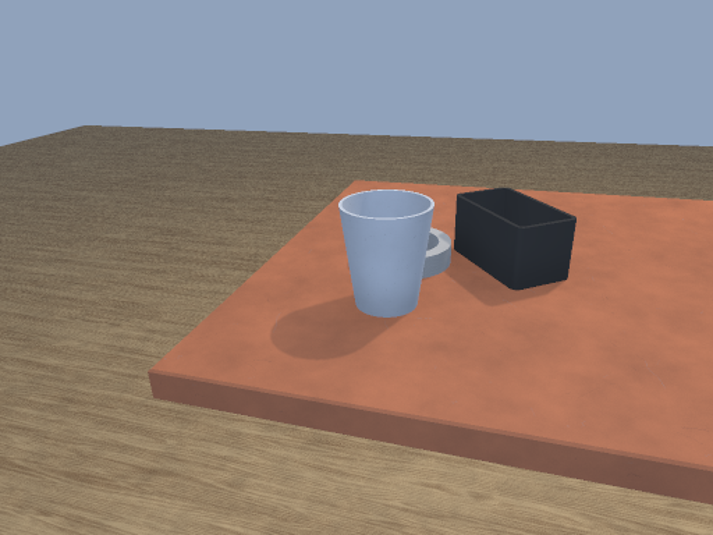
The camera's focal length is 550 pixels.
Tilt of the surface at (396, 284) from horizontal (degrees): 82°
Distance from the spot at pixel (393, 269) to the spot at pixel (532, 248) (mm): 152 millimeters
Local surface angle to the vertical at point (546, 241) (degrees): 0°
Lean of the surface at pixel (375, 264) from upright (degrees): 7°
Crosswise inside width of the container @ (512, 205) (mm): 62 millimeters
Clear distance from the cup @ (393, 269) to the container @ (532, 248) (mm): 86 millimeters
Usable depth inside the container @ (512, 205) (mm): 62 millimeters
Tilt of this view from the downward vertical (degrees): 65°
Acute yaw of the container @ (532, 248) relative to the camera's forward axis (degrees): 20°
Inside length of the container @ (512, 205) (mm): 116 millimeters
